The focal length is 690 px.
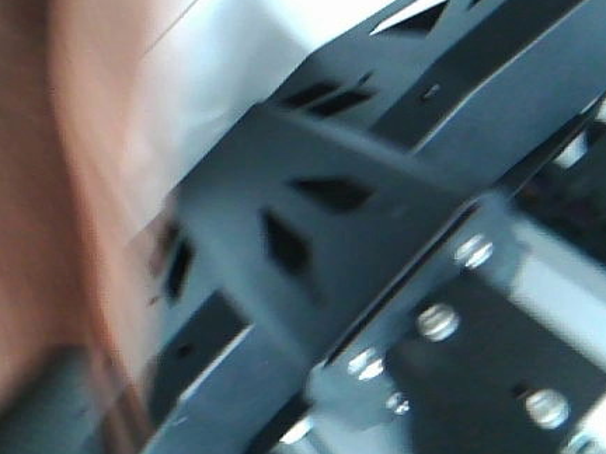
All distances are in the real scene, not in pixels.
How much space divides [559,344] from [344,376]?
0.065m

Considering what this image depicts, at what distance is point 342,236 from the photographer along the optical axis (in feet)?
0.837

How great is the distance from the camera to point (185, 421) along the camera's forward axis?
0.301m

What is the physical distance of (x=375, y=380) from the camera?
0.235m

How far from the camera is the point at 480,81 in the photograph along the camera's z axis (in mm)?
295

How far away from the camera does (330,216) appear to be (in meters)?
0.269

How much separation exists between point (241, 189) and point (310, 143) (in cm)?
4.3

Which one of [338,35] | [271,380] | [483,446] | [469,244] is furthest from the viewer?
[338,35]

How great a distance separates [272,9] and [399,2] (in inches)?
2.70

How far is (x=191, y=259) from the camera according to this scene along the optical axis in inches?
13.69

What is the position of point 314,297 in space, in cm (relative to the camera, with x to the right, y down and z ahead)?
(0.4, 2.5, 24.2)

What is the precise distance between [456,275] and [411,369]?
34mm

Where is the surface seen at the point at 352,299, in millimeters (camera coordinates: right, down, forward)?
(16, 24, 230)

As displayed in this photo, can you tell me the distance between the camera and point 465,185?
0.231m

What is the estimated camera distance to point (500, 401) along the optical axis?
0.101 metres

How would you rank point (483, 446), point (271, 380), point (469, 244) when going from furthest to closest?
point (271, 380), point (469, 244), point (483, 446)

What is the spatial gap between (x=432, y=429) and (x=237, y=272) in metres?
0.176

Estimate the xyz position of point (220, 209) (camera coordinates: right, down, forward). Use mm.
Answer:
(-40, -9, 338)

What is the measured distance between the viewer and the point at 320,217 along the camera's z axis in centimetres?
27.3

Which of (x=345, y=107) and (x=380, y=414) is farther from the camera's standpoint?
(x=345, y=107)

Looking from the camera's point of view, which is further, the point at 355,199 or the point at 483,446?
the point at 355,199

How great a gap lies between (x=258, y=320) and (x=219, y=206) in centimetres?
9.6

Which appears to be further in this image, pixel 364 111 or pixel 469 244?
pixel 364 111
